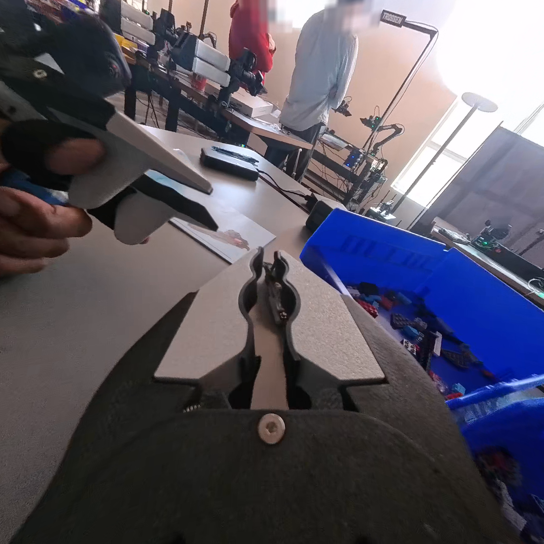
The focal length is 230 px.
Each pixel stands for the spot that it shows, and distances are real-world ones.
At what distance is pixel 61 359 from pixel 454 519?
7.47 inches

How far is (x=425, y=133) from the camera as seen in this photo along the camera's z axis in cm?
309.0

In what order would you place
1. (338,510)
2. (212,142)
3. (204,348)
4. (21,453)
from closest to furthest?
1. (338,510)
2. (204,348)
3. (21,453)
4. (212,142)

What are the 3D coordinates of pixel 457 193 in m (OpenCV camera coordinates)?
(2.301, -0.974, 2.828)

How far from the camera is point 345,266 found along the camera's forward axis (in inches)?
13.23

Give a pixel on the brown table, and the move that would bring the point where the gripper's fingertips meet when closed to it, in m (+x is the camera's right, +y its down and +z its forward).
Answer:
[88,308], offset (-0.134, 0.042, 0.016)

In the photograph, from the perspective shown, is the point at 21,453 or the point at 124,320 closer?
the point at 21,453

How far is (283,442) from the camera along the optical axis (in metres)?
0.05

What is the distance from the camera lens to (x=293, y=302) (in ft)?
0.32

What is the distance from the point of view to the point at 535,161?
8.049 ft

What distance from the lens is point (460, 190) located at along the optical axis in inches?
110.70

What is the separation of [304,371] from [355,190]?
307.3 centimetres

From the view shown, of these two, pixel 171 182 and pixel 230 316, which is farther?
pixel 171 182

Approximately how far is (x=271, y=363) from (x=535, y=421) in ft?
0.64

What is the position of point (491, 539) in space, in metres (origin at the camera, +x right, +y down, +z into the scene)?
(0.039, 0.047, 0.040)

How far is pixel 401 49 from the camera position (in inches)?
110.54

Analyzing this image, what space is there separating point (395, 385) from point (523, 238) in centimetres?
392.9

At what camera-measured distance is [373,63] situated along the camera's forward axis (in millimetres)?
2969
